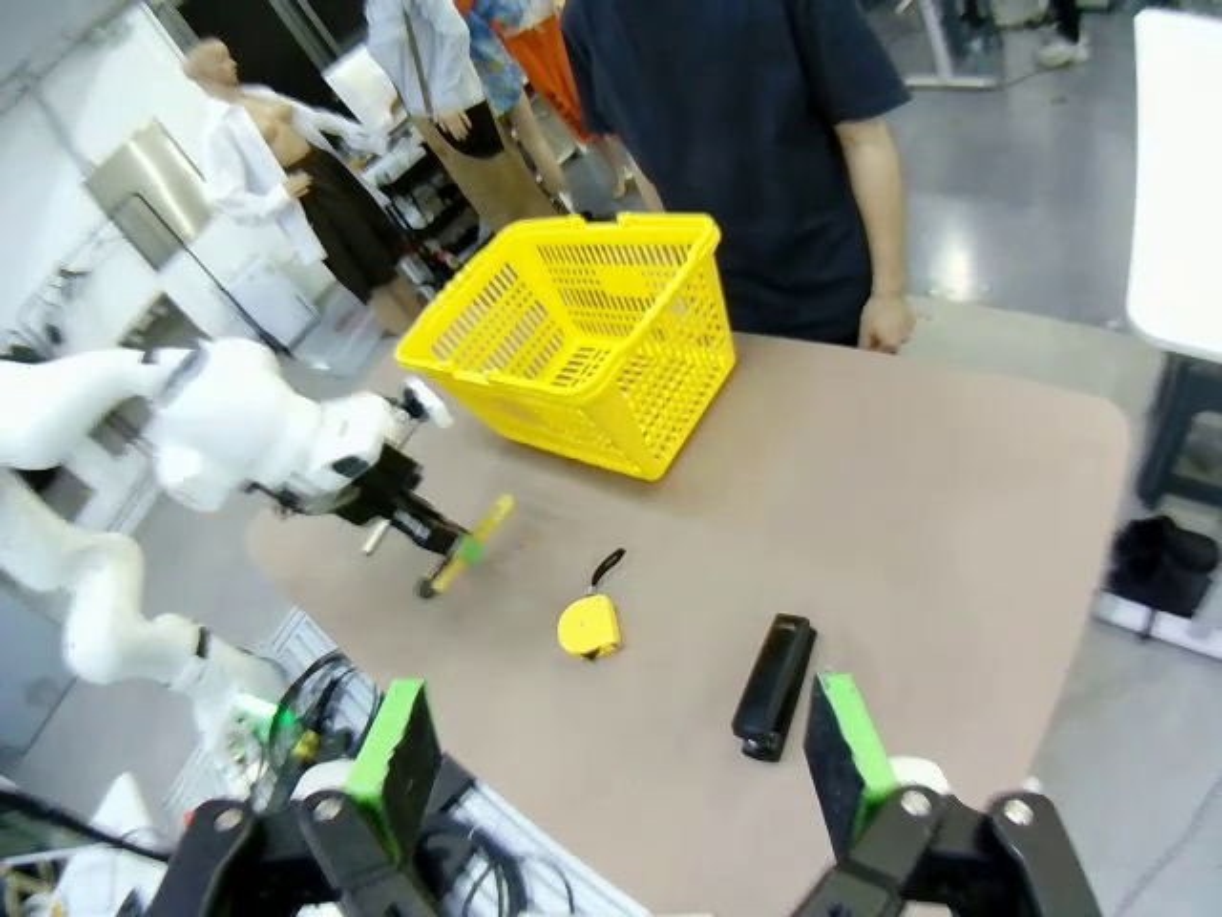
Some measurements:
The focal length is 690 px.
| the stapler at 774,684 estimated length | 12 cm. |
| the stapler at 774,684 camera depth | 51 cm. |
